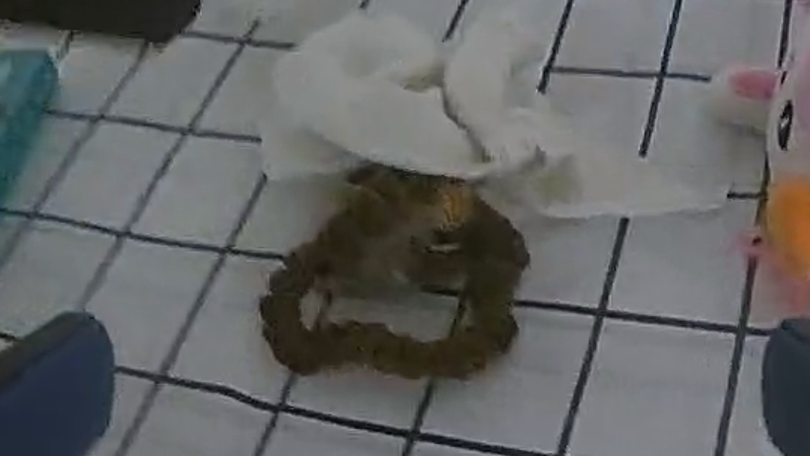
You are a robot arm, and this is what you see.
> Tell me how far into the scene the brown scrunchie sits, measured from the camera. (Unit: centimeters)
29.6
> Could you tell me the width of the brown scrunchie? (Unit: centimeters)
6.6
